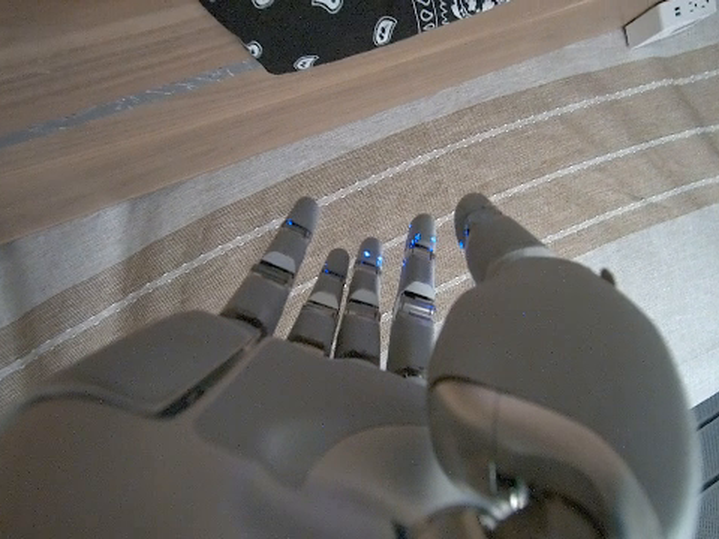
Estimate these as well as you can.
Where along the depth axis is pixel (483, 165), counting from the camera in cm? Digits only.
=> 60.9
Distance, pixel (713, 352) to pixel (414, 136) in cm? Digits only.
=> 88.9
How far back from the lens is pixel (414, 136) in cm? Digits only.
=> 59.2
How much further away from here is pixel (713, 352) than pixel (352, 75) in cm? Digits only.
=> 30.8
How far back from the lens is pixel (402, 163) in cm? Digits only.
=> 59.3
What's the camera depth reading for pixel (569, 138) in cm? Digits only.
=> 62.8
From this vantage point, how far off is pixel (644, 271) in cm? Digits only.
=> 67.2
